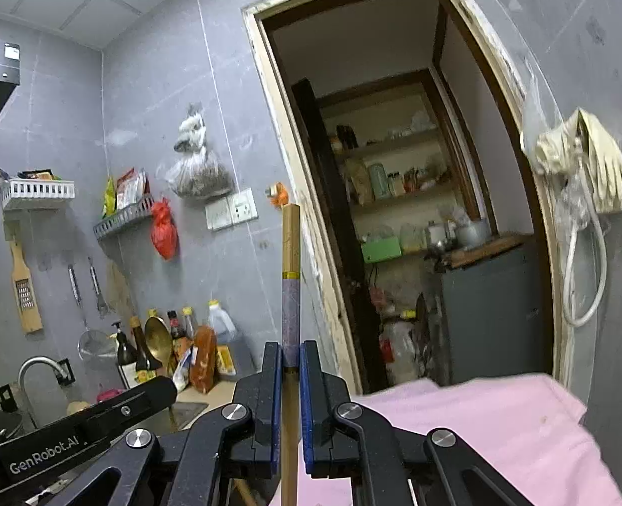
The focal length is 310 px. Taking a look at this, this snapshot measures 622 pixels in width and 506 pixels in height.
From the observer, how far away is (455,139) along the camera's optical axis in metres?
1.777

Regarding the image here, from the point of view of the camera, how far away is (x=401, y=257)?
2081mm

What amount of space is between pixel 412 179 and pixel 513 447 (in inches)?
74.96

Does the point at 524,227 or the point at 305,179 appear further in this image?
the point at 524,227

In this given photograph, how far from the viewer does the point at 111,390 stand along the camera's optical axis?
2.673ft

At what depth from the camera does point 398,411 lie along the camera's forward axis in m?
0.498

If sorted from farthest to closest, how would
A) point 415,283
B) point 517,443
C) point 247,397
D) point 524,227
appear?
point 415,283
point 524,227
point 517,443
point 247,397

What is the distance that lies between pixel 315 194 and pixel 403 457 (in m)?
0.854

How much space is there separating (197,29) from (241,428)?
50.84 inches

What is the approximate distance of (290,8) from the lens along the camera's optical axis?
863mm

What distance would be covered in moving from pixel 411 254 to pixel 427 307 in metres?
0.611

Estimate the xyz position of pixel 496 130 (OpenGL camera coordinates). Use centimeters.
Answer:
(90.3, 59.9, -121.0)

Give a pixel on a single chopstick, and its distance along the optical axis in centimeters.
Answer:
[291,255], 11.7 centimeters

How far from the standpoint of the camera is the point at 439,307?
121.0cm

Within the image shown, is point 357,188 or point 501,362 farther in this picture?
point 357,188

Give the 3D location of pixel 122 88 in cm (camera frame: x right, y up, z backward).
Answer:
(-78.7, 73.1, -100.4)

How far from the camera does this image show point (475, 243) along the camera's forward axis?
4.237ft

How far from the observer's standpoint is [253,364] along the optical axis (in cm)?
93.0
